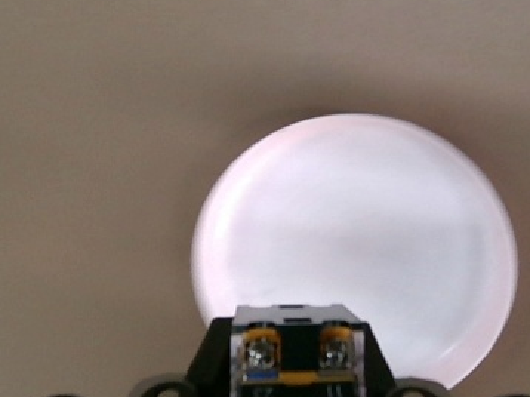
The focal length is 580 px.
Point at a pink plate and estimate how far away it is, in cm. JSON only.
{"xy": [361, 233], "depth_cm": 33.8}
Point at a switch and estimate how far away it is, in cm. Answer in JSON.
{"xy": [296, 388], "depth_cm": 11.9}
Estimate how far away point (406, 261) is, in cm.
33.7
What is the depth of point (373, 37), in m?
0.32
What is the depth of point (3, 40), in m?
0.35
